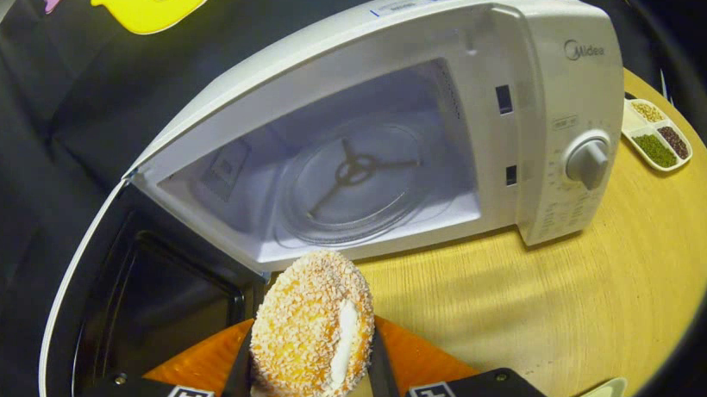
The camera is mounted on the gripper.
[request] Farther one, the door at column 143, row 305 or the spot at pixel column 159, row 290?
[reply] My answer is the spot at pixel column 159, row 290.
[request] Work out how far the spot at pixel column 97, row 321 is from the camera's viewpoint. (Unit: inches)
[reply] Somewhere near 4 in.
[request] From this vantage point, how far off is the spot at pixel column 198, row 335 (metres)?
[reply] It's about 0.19 m away.
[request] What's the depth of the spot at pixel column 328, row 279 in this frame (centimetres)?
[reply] Estimated at 12 cm.
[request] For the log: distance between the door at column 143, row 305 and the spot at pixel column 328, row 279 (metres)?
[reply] ~0.16 m
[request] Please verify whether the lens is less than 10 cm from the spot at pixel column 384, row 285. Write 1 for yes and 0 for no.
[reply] 0
